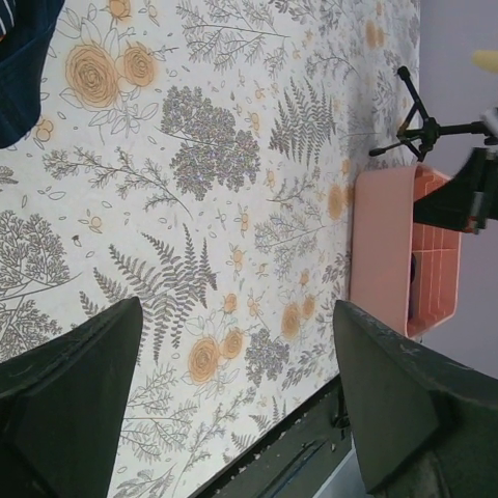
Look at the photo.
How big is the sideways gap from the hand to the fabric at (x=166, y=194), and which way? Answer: 5.5 centimetres left
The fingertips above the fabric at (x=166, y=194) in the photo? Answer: no
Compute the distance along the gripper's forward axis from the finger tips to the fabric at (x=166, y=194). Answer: about 17.2 centimetres
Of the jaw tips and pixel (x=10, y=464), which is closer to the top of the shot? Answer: the jaw tips
